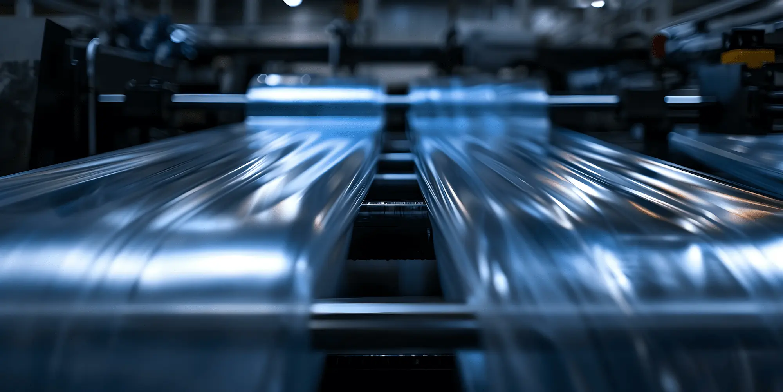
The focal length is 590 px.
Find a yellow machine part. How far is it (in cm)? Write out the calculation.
Location: (748, 57)
Edge pixels: (720, 57), (774, 56)
Apparent size = √((774 − 720)² + (57 − 56)²) = 54 px
Real size ≈ 13.6 cm
Depth = focal length × real size ÷ apparent size = 590 × 13.6 ÷ 54 = 148.6 cm
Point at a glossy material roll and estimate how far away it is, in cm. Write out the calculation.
Location: (314, 97)
Edge pixels: (246, 95), (383, 100)
Apparent size = √((383 − 246)² + (100 − 95)²) = 137 px
Real size ≈ 44.0 cm
Depth = focal length × real size ÷ apparent size = 590 × 44.0 ÷ 137 = 189.5 cm
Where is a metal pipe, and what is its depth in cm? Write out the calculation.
Location: (92, 95)
Edge pixels: (91, 153), (92, 39)
Apparent size = √((92 − 91)² + (153 − 39)²) = 114 px
Real size ≈ 30.0 cm
Depth = focal length × real size ÷ apparent size = 590 × 30.0 ÷ 114 = 155.3 cm
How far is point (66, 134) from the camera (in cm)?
148.4
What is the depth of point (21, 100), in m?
1.347
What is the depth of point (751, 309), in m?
0.729
